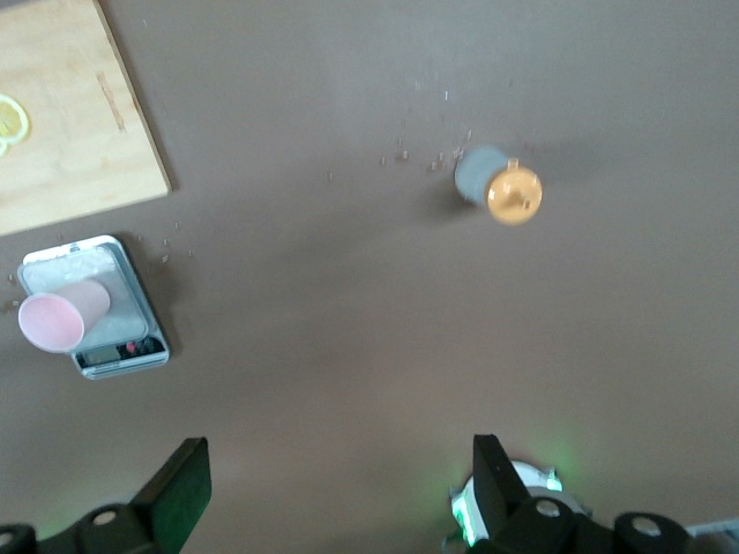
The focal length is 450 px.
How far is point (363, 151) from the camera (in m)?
0.58
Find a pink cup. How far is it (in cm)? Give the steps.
Location: (54, 320)
Edge pixels: (58, 289), (74, 345)
Apparent span = sqrt((74 - 58)^2 + (345 - 289)^2) = 58 px
Physical span ≈ 7.1 cm
Distance = focal length * physical span / apparent span = 450 * 7.1 / 58 = 55.1 cm
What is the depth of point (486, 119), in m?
0.56
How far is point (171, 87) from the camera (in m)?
0.55
